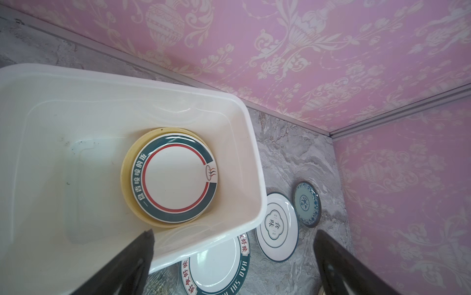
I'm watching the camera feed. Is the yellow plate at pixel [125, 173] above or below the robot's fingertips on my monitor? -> above
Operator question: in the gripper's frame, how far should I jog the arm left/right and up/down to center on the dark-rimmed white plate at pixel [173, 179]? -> 13.0 cm to the left; 13.9 cm down
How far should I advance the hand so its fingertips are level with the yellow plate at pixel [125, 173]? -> roughly 19.4 cm
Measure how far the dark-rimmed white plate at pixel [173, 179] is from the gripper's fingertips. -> roughly 30.2 cm
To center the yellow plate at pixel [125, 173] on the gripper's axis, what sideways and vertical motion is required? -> 19.8 cm to the left; 9.6 cm down
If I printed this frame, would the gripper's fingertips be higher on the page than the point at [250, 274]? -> yes
